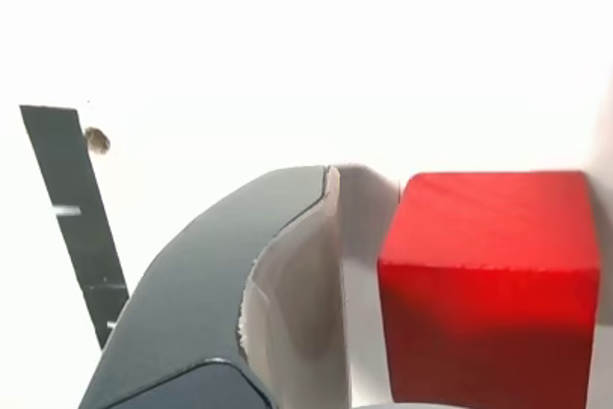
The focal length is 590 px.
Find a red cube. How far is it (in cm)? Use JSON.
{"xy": [489, 254], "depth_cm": 11.0}
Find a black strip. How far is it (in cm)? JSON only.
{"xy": [53, 129], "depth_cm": 17.2}
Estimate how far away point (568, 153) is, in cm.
13.4
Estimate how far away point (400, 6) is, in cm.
12.8
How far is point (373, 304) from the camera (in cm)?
17.2
